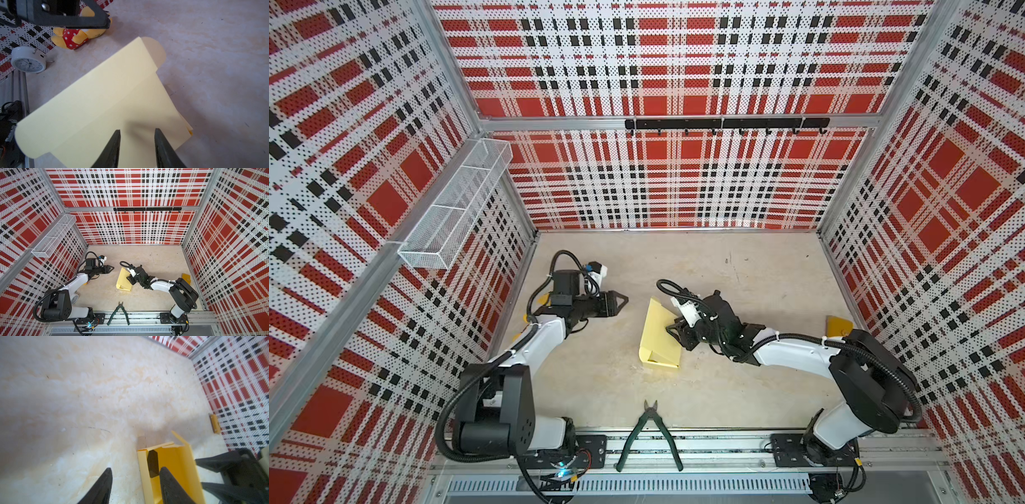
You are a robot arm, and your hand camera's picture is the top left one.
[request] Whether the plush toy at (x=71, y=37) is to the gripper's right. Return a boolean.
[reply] False
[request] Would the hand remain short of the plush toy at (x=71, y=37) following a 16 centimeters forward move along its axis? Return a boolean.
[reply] True
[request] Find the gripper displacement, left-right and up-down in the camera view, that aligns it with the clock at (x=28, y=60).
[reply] 36.2 centimeters left; 0.5 centimeters up.
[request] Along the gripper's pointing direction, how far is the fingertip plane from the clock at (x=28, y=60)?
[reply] About 25.7 centimeters.
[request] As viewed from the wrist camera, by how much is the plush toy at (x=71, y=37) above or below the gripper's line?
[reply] 7.1 centimeters up.
